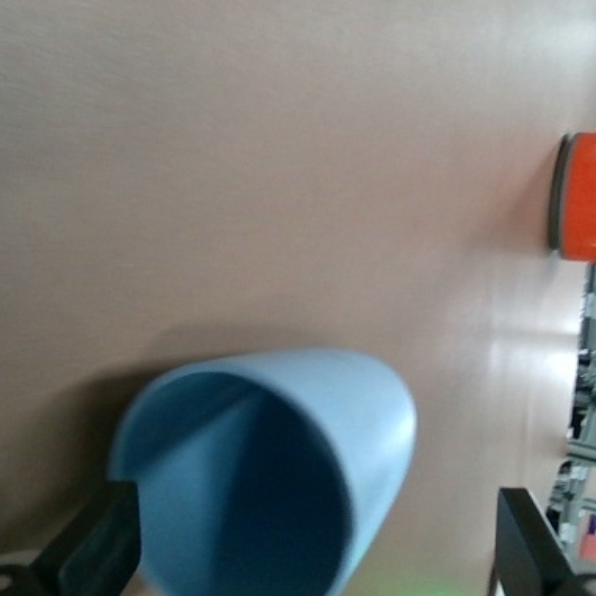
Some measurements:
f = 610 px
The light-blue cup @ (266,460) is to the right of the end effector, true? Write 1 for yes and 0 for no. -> 0
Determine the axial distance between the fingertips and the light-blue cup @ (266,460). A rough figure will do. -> 0.06 metres
